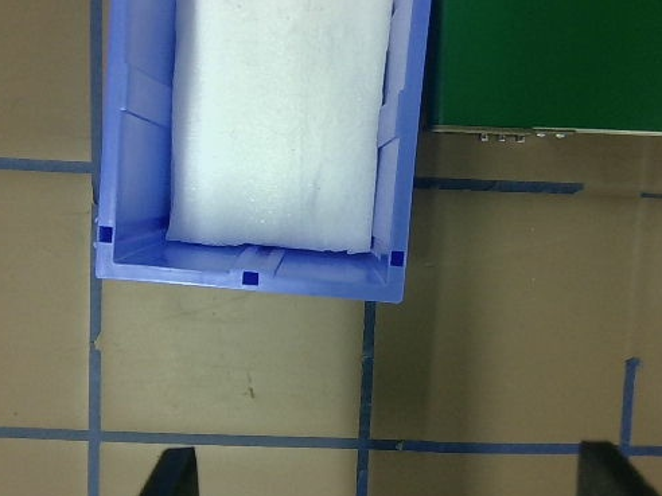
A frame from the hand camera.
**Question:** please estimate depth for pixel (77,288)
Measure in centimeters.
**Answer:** 54.7 cm

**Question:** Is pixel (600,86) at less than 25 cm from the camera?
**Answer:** no

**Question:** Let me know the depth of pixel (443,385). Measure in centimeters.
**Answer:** 56.6 cm

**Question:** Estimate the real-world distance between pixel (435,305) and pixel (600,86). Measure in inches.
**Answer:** 8.8 in

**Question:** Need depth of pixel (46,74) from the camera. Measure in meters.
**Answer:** 0.526 m

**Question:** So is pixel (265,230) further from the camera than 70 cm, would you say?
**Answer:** no

